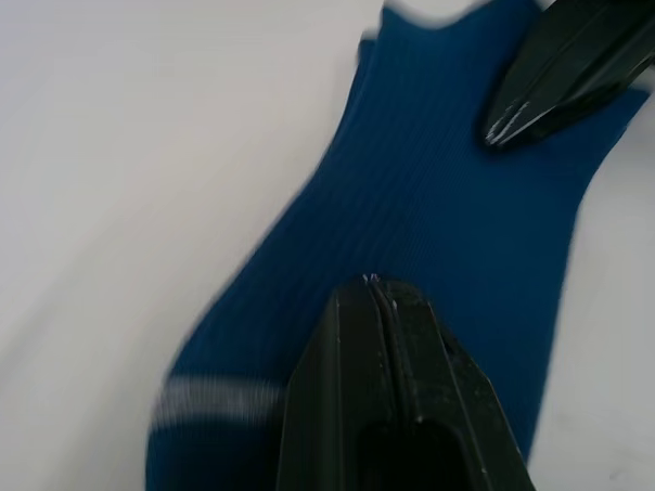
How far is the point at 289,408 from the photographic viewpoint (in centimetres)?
6.5

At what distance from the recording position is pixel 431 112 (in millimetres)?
121

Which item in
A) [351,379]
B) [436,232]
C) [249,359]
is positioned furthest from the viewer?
[436,232]

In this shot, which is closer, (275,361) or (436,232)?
(275,361)

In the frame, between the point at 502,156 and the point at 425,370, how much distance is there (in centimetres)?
8.0

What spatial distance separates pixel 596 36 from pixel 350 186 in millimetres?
80

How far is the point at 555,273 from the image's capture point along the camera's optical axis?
0.111 m

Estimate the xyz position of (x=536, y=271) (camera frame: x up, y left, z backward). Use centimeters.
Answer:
(-0.7, -5.5, -11.1)

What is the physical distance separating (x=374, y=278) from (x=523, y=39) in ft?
0.337

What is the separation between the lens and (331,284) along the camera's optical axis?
0.093m

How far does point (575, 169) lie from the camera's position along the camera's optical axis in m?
0.124

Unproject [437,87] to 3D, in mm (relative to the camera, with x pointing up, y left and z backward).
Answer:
(46, -32, -124)

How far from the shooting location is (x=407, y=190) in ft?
0.362

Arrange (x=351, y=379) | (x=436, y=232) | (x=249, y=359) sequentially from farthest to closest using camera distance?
(x=436, y=232) → (x=249, y=359) → (x=351, y=379)

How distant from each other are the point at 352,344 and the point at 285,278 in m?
0.030

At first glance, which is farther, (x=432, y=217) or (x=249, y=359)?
(x=432, y=217)

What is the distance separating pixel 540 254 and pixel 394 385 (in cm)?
7.3

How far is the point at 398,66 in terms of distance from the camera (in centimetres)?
12.3

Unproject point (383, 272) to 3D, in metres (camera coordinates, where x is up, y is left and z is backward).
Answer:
(-0.006, -0.013, -0.101)

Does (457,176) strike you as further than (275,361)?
Yes

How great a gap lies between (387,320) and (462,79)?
89 mm

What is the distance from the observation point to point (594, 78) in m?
0.111

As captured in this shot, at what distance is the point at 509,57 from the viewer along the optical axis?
0.428 ft
